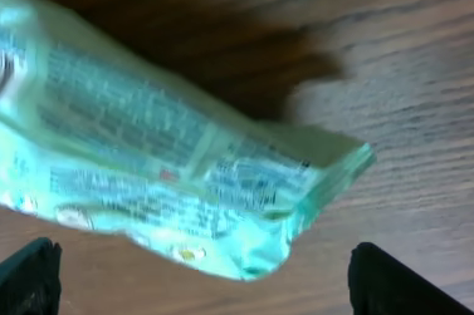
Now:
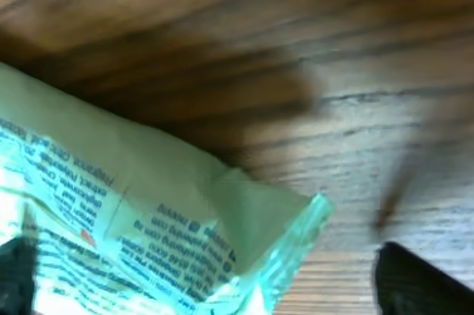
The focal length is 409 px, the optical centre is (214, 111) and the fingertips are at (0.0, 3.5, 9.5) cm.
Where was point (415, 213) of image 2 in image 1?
[397, 114]
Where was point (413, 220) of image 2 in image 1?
[395, 119]
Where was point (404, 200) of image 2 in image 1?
[388, 103]
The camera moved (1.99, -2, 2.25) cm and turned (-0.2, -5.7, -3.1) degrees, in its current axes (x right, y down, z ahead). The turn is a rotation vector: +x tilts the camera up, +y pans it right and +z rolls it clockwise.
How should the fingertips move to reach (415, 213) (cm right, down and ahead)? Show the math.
Same point in image 1: (397, 114)
Lens distortion: small
With the camera's turn undone = (397, 114) rotated by (0.2, 5.7, 3.1) degrees = (448, 124)
Parallax in y = 124 - 213 = -89 px
Pixels from centre = 124 - 111 = 13 px
Depth = (focal length * move down - pixels from centre * move ahead) / parallax = (409 * (-2) - 13 * 2.25) / (-89) = (-818 - 29.25) / (-89) = -847.25 / (-89) = 9.5 cm
Right of the camera = (x - centre x) * depth / focal length = (415 - 214) * 9.5 / 409 = 4.7 cm
Down from the camera = (y - centre y) * depth / focal length = (213 - 111) * 9.5 / 409 = 2.4 cm
From the fingertips = (right, down, depth) - fingertips = (4.7, 2.4, 9.5) - (0.0, 3.5, 9.5) = (4.7, -1.1, 0.0) cm
Between the fingers? maybe
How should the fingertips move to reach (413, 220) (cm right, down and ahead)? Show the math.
Same point in image 1: (395, 119)
Lens distortion: small
With the camera's turn undone = (395, 119) rotated by (0.2, 5.7, 3.1) degrees = (445, 129)
Parallax in y = 129 - 220 = -91 px
Pixels from centre = 129 - 111 = 18 px
Depth = (focal length * move down - pixels from centre * move ahead) / parallax = (409 * (-2) - 18 * 2.25) / (-91) = (-818 - 40.5) / (-91) = -858.5 / (-91) = 9.4 cm
Right of the camera = (x - centre x) * depth / focal length = (413 - 214) * 9.4 / 409 = 4.6 cm
Down from the camera = (y - centre y) * depth / focal length = (220 - 111) * 9.4 / 409 = 2.5 cm
From the fingertips = (right, down, depth) - fingertips = (4.6, 2.5, 9.4) - (0.0, 3.5, 9.5) = (4.6, -1.0, -0.1) cm
Between the fingers? maybe
